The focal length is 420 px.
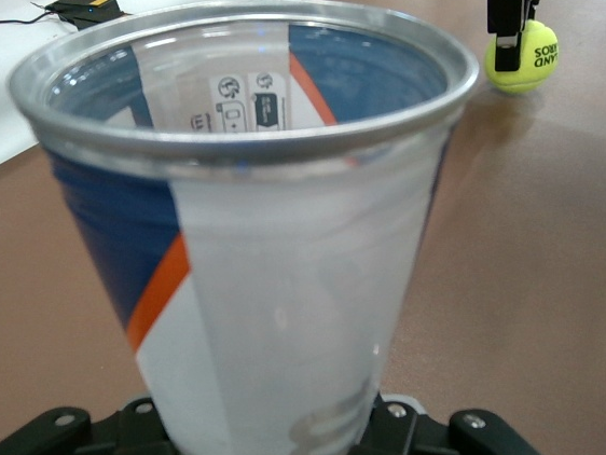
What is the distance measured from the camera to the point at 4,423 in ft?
0.78

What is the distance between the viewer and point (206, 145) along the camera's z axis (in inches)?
2.43

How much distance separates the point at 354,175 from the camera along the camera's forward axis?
69 millimetres

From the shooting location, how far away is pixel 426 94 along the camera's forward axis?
109mm

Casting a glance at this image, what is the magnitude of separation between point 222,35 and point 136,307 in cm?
8.6

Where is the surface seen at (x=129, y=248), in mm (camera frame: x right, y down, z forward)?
(-31, 4, 74)

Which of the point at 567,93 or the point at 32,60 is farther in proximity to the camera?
the point at 567,93

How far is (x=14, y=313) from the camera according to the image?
0.945ft

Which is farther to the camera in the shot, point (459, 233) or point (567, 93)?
point (567, 93)

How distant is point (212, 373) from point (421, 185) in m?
0.06

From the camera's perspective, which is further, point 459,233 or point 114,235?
point 459,233

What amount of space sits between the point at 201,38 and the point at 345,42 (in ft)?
0.14

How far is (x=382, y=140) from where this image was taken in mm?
69

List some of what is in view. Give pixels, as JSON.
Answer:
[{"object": "clear open-topped can", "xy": [267, 235]}]

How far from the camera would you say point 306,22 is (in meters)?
0.12

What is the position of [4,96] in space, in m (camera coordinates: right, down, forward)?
(-0.382, -0.168, 0.531)

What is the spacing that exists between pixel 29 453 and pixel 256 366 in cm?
5.2

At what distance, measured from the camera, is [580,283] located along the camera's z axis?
0.894 feet
